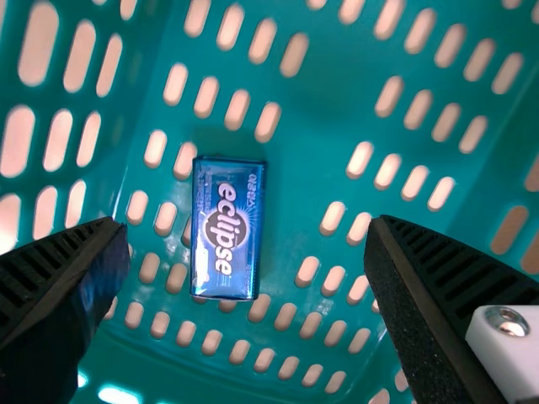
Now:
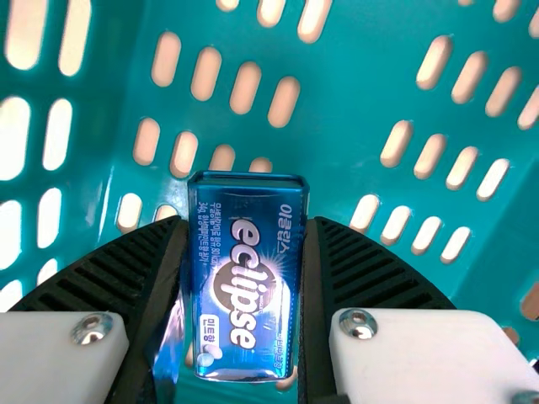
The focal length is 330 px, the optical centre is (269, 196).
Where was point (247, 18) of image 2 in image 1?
[241, 55]
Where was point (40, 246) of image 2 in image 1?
[66, 226]
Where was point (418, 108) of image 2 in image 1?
[377, 132]
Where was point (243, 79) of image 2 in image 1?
[236, 103]
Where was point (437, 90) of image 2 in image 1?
[392, 118]
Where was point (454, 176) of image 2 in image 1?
[408, 189]
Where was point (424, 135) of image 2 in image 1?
[382, 154]
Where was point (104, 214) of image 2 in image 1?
[117, 206]
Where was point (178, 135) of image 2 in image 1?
[182, 144]
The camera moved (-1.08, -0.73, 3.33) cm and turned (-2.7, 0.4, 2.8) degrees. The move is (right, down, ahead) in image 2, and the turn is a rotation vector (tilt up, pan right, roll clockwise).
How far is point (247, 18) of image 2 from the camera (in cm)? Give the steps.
Match in image 1: (241, 55)
Lens distortion: small
Without the rotation = (241, 55) rotated by (2.7, -0.4, -2.8) degrees = (231, 38)
Parallax in y = 38 - 18 = 20 px
Pixels from centre = 38 - 196 = -158 px
Depth = (focal length × move down - pixels from centre × move ahead) / parallax = (330 × (-0.73) - (-158) × 3.33) / 20 = (-240.9 - (-526.14)) / 20 = 285.24 / 20 = 14.3 cm
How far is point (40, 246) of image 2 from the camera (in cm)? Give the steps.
Match in image 1: (66, 226)
Lens distortion: small
Without the rotation = (66, 226) rotated by (2.7, -0.4, -2.8) degrees = (65, 220)
Parallax in y = 220 - 246 = -26 px
Pixels from centre = 220 - 196 = 24 px
Depth = (focal length × move down - pixels from centre × move ahead) / parallax = (330 × (-0.73) - 24 × 3.33) / (-26) = (-240.9 - 79.92) / (-26) = -320.82 / (-26) = 12.3 cm
